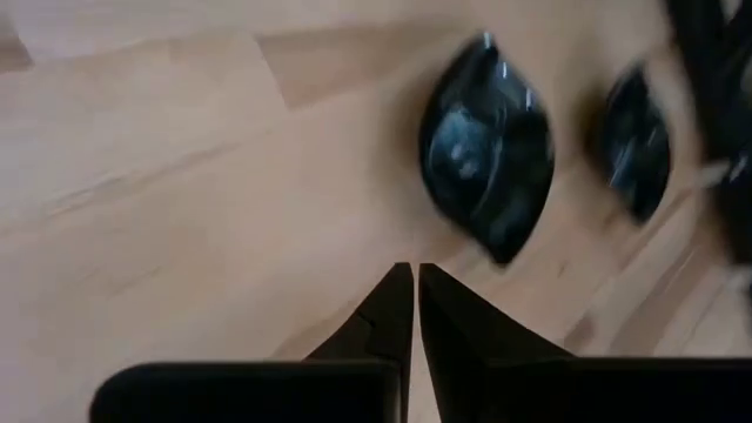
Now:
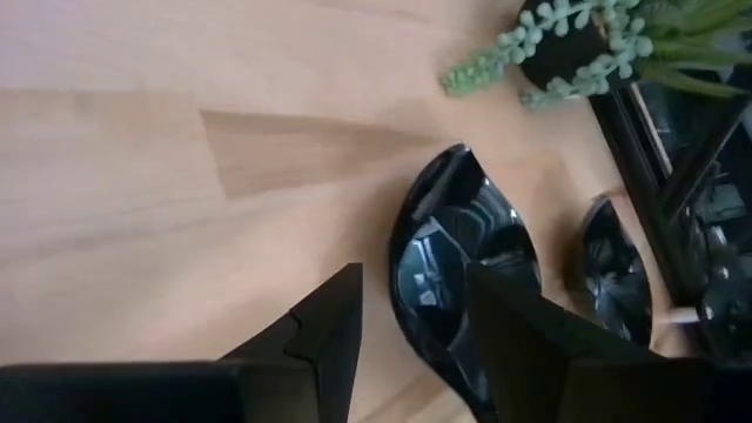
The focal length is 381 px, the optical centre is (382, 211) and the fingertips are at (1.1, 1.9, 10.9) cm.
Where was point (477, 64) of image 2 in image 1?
out of view
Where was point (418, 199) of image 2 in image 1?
[442, 94]
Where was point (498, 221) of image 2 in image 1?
[511, 113]
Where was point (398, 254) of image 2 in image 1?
[429, 138]
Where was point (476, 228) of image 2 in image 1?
[493, 117]
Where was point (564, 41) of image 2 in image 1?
out of view
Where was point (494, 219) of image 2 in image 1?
[507, 111]
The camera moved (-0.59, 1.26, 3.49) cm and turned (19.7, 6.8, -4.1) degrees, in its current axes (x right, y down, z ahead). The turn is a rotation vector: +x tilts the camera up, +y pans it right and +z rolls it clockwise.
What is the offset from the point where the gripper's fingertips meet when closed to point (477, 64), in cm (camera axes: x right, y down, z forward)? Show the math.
Match in image 1: out of view, so can't triangulate
Depth by eye ≈ 21.6 cm
Right of the camera = (x - centre x) * depth / focal length = (477 - 382) * 21.6 / 381 = 5.4 cm
Down from the camera = (y - centre y) * depth / focal length = (64 - 211) * 21.6 / 381 = -8.3 cm
Offset = (right, down, depth) - fingertips = (5.4, -8.3, 21.6) - (1.1, 1.9, 10.9) = (4.3, -10.2, 10.7) cm
Would the fingertips close on that exact spot? no
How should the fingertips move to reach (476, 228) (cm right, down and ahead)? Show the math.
Match in image 1: (493, 117)
Lens distortion: small
Without the rotation = (493, 117) rotated by (-19.7, -6.8, 4.1) degrees = (445, 257)
Parallax in x = 445 - 476 = -31 px
Pixels from centre = 445 - 382 = 63 px
Depth = (focal length * move right - pixels from centre * move ahead) / parallax = (381 * (-0.59) - 63 * 3.49) / (-31) = (-224.79 - 219.87) / (-31) = -444.66 / (-31) = 14.3 cm
Right of the camera = (x - centre x) * depth / focal length = (476 - 382) * 14.3 / 381 = 3.5 cm
Down from the camera = (y - centre y) * depth / focal length = (228 - 211) * 14.3 / 381 = 0.6 cm
Offset = (right, down, depth) - fingertips = (3.5, 0.6, 14.3) - (1.1, 1.9, 10.9) = (2.4, -1.3, 3.4) cm
Would the fingertips close on that exact spot? no
